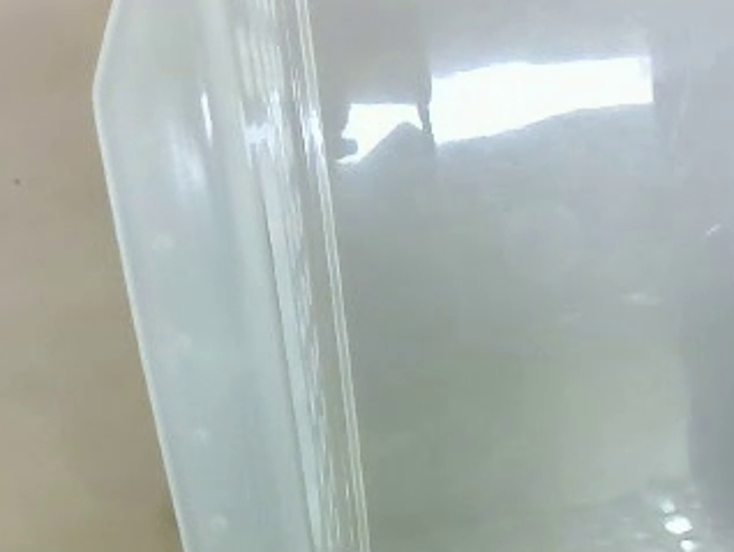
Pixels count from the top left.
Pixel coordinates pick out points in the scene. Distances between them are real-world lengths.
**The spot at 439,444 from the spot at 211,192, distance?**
That's roughly 10 centimetres.

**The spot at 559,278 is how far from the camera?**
That's 16 centimetres.

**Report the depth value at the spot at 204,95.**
Somewhere near 7 centimetres.

